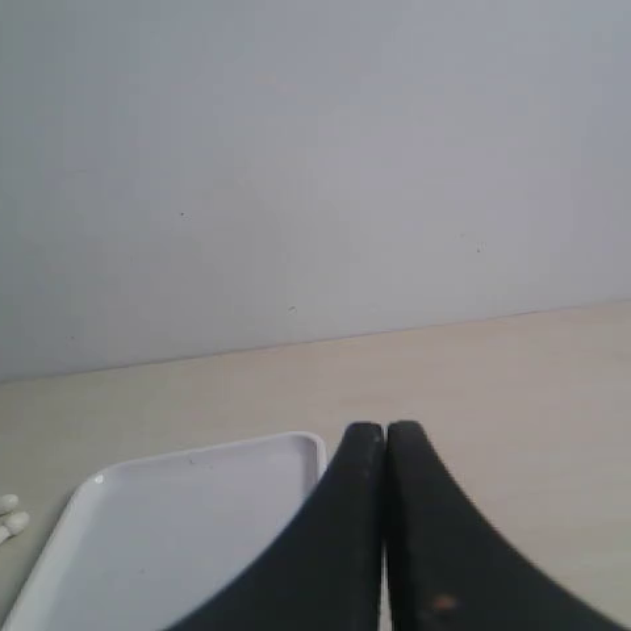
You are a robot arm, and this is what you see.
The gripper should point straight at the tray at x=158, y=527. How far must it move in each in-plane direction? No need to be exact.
left 15 cm, down 24 cm
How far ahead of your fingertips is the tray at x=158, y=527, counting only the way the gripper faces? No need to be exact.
27 cm
